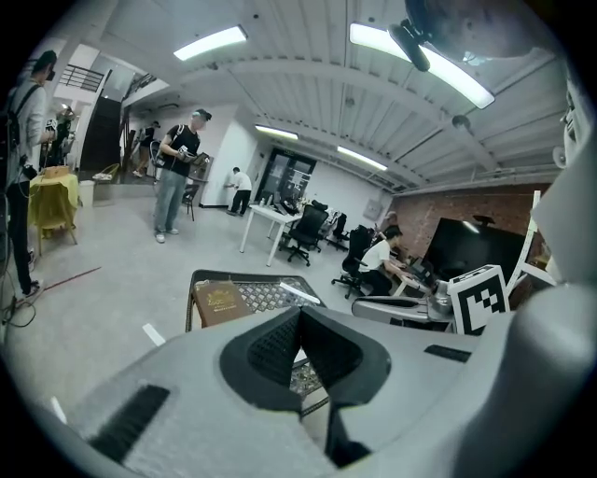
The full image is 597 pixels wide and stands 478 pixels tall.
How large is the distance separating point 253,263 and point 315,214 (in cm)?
150.2

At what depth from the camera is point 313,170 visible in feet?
15.18

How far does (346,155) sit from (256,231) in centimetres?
330.4

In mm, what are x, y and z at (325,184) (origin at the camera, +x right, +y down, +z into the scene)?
(870, -1843, 4583)

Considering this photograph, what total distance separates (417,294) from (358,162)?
3.62 m

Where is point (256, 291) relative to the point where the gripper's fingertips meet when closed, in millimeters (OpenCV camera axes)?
(-206, 195, 512)

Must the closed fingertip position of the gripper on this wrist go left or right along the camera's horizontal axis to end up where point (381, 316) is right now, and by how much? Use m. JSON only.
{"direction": "right", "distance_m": 0.094}

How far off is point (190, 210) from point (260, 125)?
2.63 metres

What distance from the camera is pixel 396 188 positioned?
13.031 feet

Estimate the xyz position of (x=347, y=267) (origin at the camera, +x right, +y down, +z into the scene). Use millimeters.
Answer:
(775, 468, 2191)

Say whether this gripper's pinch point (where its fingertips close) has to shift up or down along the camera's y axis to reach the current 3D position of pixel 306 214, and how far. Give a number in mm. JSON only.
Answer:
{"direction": "up", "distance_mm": 533}

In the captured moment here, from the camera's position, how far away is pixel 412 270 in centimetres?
185.8

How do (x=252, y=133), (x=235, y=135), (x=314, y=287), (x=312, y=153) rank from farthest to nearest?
(x=312, y=153) → (x=252, y=133) → (x=235, y=135) → (x=314, y=287)

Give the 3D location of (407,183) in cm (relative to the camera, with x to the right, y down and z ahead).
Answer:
(310.4, -159.1, 334.6)

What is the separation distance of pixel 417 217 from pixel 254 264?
3.59m

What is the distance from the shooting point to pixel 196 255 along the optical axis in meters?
1.56

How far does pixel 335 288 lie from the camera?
223.6cm

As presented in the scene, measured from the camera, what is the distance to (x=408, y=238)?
2.81 metres

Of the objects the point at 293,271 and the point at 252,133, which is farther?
the point at 252,133

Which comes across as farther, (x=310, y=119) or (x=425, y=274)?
(x=310, y=119)

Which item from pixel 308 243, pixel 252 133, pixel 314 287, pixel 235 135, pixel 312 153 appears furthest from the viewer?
pixel 312 153

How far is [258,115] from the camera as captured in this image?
304.9 cm

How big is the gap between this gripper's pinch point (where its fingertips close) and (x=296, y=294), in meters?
0.65

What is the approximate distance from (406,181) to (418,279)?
3.04 meters

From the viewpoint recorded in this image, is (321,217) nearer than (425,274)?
No

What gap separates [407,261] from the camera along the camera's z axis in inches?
91.50

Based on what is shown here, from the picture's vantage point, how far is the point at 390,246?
1.95m
